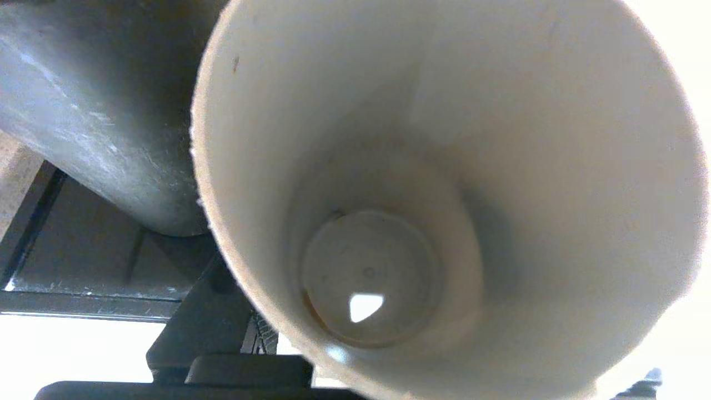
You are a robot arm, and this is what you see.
From where this photo was taken, how far away is pixel (87, 311), in m? Just the number.
0.189
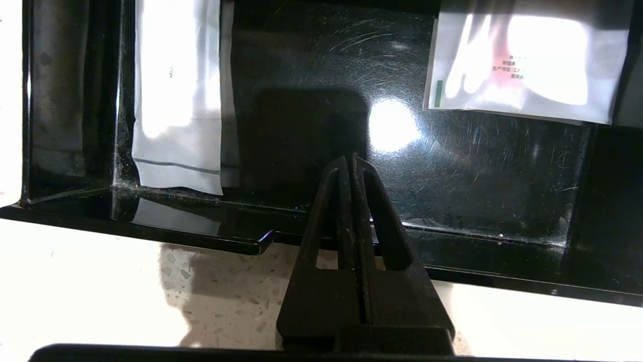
From where this photo was taken, how far away is pixel (315, 41), in m? Just the number.
0.146
